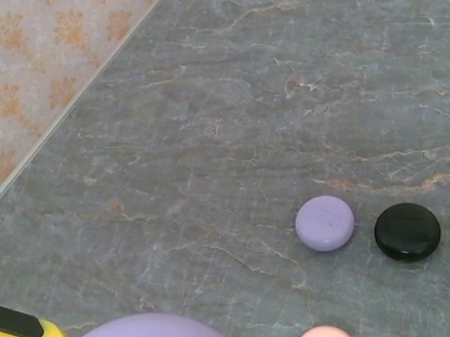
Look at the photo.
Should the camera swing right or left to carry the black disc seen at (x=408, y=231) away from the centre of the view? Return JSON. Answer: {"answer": "left"}
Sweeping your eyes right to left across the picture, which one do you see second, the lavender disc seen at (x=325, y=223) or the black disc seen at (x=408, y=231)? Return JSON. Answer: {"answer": "the lavender disc"}
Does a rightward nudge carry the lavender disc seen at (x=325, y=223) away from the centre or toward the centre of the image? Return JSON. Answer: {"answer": "away from the centre"}
